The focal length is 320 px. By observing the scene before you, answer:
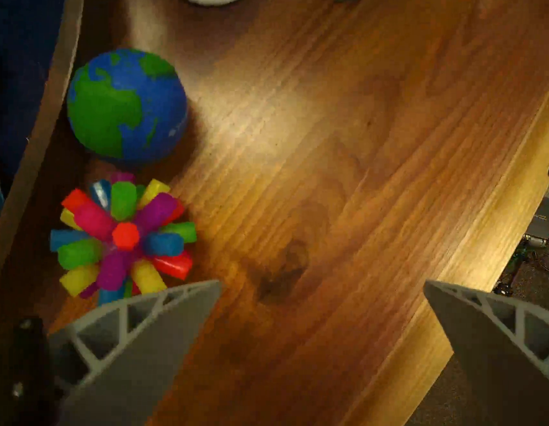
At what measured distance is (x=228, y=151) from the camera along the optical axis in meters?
0.21

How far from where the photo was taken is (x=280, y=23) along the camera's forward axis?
8.28 inches

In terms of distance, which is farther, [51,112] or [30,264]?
[30,264]

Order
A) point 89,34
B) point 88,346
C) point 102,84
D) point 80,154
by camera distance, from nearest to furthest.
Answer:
point 88,346
point 102,84
point 89,34
point 80,154

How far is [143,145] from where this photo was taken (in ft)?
0.53

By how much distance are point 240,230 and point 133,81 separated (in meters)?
0.11

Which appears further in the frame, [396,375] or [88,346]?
[396,375]

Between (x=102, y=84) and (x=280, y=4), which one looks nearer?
(x=102, y=84)

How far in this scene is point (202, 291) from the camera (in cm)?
10.2

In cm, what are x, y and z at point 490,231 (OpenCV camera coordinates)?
(16.3, 1.6, 21.3)

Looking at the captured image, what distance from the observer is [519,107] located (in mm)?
213

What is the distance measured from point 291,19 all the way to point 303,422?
11.28 inches

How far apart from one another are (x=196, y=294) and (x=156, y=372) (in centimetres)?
2.5

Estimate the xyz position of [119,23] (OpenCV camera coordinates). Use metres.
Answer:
(-0.112, -0.132, 0.208)

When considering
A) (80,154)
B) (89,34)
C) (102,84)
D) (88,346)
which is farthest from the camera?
(80,154)

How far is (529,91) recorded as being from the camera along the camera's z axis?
8.38 inches

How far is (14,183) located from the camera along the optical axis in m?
0.16

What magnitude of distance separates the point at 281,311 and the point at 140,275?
0.10 meters

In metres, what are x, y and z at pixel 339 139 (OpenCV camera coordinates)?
(0.045, -0.051, 0.212)

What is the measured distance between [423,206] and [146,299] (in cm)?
19.1

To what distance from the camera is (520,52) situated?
21.3 cm

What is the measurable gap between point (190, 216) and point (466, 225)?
19.8cm

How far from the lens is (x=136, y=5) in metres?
0.21
